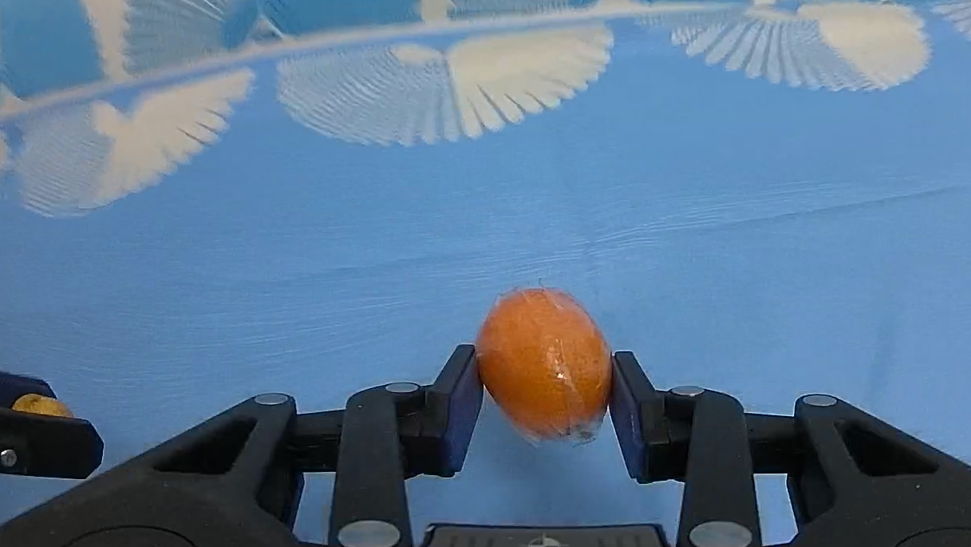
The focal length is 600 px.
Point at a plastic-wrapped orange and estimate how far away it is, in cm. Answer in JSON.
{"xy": [544, 363], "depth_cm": 12.0}
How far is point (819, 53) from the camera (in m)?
0.424
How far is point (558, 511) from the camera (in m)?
0.192
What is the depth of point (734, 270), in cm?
27.1
